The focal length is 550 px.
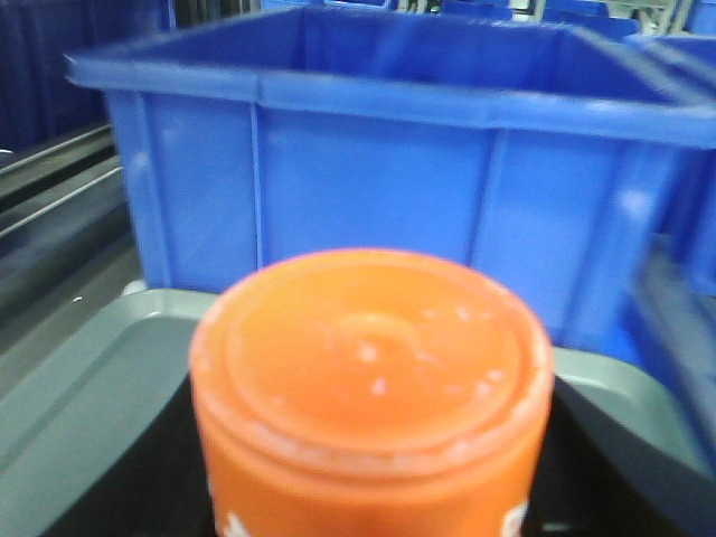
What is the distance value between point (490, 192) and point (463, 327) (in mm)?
245

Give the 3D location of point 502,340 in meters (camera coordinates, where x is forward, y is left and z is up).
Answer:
(0.083, -0.022, -0.014)

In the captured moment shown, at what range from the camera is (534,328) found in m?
0.085

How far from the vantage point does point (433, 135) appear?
0.306m

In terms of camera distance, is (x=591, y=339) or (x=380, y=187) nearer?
(x=380, y=187)

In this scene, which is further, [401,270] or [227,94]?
[227,94]

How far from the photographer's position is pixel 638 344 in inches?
15.35

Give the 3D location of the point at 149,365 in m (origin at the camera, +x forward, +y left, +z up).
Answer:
(0.335, 0.125, -0.070)

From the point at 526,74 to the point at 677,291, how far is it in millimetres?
384

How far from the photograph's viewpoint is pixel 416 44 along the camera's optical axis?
2.372ft

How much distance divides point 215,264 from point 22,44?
44.2 cm

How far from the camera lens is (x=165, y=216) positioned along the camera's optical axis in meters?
0.359

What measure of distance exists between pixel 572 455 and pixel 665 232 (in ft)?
1.603

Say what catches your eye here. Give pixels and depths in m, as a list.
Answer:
- grey tray (78, 391): 0.312 m
- blue bin (369, 168): 0.322 m

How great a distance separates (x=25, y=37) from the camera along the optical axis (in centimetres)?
61.9

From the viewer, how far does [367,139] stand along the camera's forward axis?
31.2 cm

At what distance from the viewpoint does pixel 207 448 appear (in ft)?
0.245

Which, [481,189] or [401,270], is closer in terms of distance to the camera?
[401,270]
